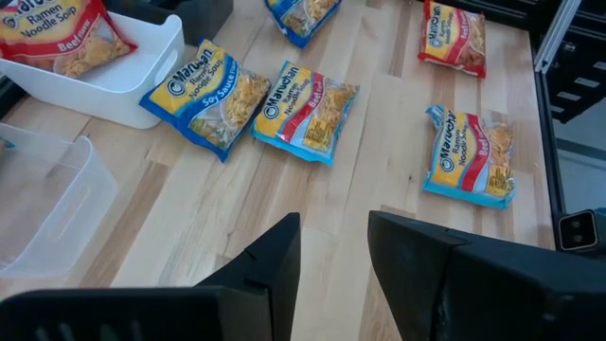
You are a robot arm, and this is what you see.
[INFO] left or right from the gripper to the red beef-flavor packet at (62, 34): left
[INFO] the red beef-flavor packet at (62, 34) forward distance from tips along the gripper's axis (cm): 31
